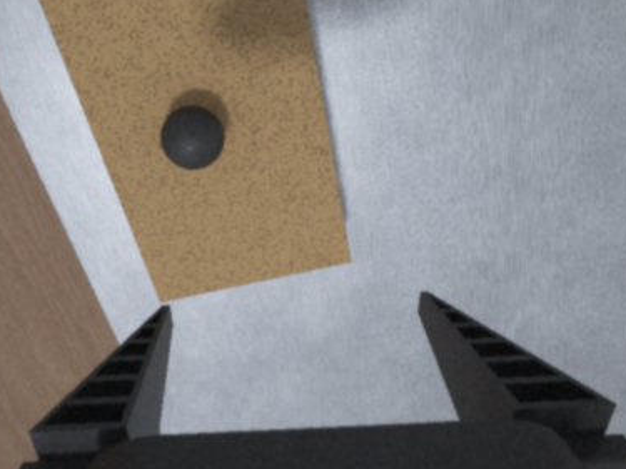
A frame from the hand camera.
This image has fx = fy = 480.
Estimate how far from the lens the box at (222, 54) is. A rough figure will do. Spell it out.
two hundred eighty-one millimetres
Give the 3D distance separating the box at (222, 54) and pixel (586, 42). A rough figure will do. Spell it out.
two hundred sixty-seven millimetres
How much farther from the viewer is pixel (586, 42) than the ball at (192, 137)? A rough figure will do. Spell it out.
one hundred three millimetres
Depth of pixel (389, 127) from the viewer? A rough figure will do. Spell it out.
three hundred seventy-seven millimetres
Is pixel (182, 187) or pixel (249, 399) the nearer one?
pixel (182, 187)
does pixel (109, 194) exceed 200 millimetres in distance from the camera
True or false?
true
